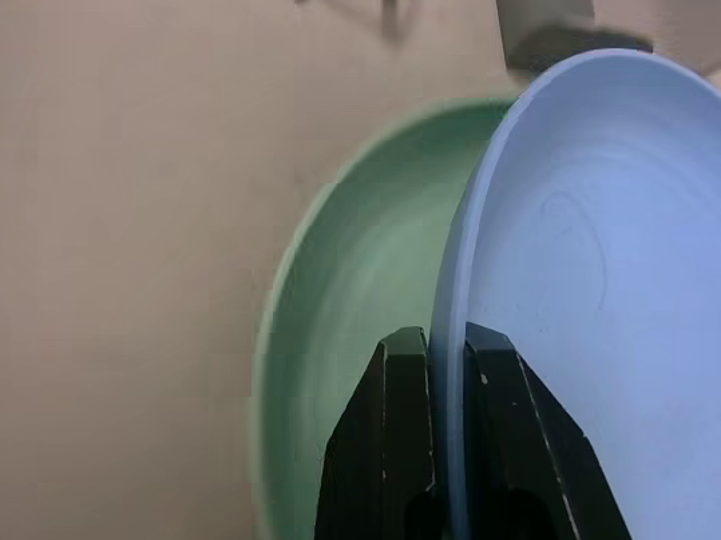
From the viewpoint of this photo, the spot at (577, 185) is 13.4 cm away.
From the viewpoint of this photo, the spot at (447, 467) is 6.8 cm away.
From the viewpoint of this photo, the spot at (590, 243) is 13.5 cm away.
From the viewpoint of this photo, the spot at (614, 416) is 12.5 cm away.
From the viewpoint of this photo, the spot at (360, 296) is 11.9 cm away.
